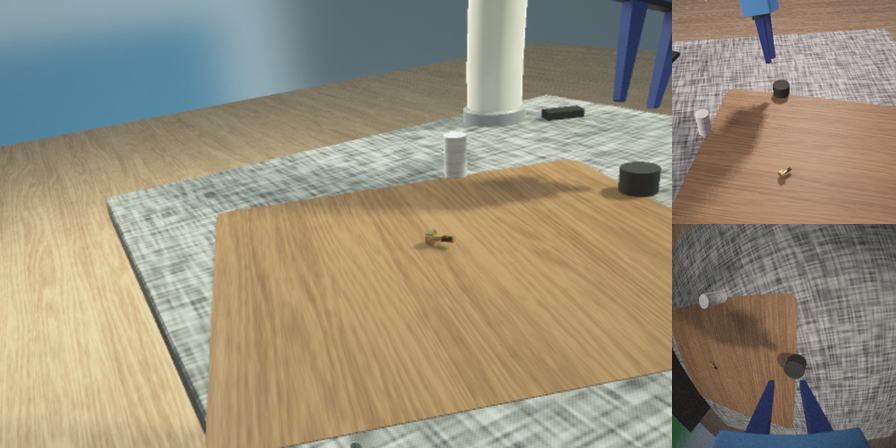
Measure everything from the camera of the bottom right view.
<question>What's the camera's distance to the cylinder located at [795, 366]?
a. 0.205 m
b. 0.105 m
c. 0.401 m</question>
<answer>a</answer>
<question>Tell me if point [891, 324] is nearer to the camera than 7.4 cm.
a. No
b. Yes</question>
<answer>a</answer>
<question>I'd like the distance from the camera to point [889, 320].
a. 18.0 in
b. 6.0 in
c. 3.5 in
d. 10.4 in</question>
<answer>b</answer>
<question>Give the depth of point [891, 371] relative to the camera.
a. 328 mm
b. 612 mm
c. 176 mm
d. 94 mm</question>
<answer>c</answer>
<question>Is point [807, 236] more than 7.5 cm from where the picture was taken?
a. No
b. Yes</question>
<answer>b</answer>
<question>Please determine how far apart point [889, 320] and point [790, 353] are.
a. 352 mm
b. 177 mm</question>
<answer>b</answer>
